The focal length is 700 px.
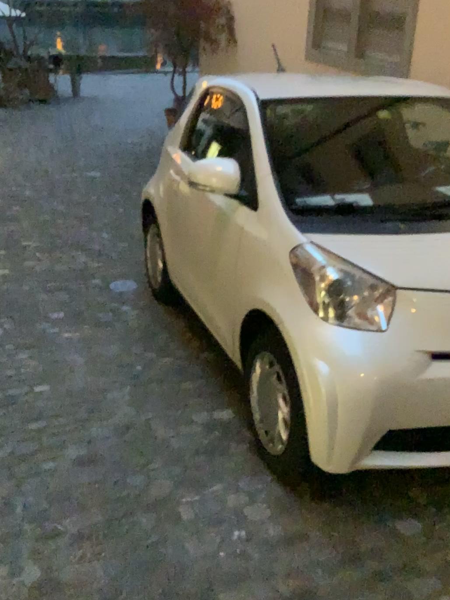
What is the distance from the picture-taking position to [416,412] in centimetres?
248

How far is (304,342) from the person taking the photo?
2466 mm

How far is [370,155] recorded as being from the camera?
14.2 feet

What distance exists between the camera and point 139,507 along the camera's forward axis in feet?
8.59

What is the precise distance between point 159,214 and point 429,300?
2.12 metres

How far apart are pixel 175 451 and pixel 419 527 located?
102 centimetres

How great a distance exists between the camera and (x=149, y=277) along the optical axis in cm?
454

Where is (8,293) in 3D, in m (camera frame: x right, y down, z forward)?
(-1.39, -0.04, 4.55)

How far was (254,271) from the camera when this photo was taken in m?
2.84

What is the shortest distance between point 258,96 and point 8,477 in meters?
2.14

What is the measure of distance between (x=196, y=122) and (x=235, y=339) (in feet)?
4.75

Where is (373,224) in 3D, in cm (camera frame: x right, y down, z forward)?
(60, -30, 280)

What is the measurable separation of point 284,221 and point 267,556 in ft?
4.03

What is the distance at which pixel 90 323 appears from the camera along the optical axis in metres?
4.17

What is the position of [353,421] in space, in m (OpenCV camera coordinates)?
(0.44, 0.42, 2.42)

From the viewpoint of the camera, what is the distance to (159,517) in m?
2.57

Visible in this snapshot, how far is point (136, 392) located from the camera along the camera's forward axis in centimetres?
343

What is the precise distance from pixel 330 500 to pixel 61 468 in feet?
3.52
